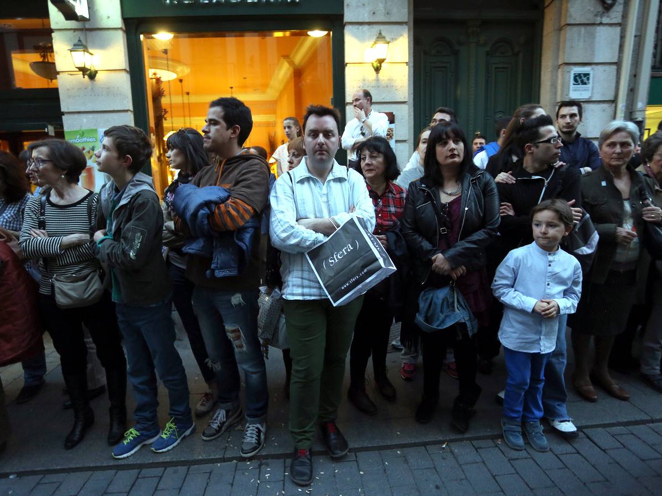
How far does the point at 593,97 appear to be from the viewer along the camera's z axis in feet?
22.5

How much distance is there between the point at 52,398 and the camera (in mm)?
3804

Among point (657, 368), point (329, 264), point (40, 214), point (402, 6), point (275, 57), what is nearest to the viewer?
point (329, 264)

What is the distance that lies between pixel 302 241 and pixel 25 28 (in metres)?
7.30

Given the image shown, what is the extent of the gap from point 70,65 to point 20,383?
179 inches

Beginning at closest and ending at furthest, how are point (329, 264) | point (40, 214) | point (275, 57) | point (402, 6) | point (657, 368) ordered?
point (329, 264) < point (40, 214) < point (657, 368) < point (402, 6) < point (275, 57)

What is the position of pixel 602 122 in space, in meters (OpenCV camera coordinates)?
(4.31, -2.00, 6.93)

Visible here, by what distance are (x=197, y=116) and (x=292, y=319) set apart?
6507 millimetres

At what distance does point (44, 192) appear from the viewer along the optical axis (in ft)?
10.1

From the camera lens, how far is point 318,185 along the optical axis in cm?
270

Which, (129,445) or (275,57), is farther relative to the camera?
(275,57)

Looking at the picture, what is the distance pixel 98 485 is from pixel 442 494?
216cm

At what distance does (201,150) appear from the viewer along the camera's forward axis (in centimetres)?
361

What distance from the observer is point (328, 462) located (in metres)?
2.89

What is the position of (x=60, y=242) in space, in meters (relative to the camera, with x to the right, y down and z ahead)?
(-1.80, -0.04, 2.81)

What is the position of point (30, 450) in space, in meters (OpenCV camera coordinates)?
(-2.18, 1.47, 3.05)

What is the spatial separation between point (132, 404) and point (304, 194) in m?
2.49

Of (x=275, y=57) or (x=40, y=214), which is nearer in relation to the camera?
(x=40, y=214)

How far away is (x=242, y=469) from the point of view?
282 centimetres

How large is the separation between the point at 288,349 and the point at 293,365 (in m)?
0.63

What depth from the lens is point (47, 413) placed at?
356 centimetres

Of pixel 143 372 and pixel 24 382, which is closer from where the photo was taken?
pixel 143 372

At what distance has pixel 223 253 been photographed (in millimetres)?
2640
